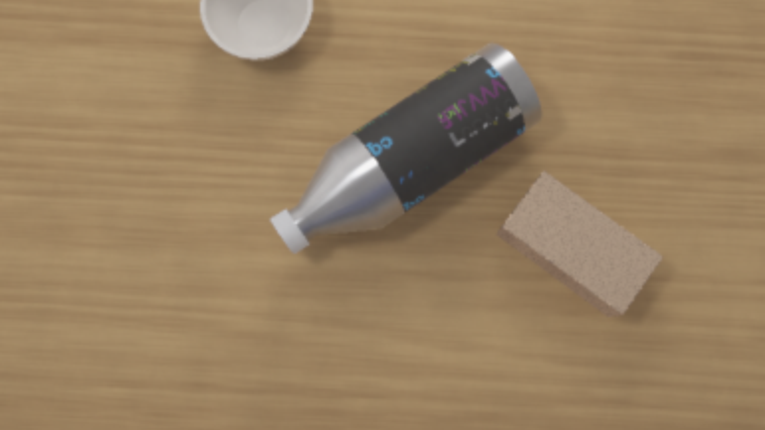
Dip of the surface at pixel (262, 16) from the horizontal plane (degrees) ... 0
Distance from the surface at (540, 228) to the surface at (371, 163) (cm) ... 13
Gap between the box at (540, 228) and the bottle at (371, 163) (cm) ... 3
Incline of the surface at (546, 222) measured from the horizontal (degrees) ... 0
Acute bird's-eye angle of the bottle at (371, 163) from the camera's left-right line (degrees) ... 34
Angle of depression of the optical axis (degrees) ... 80
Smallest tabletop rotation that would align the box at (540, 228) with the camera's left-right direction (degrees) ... 37
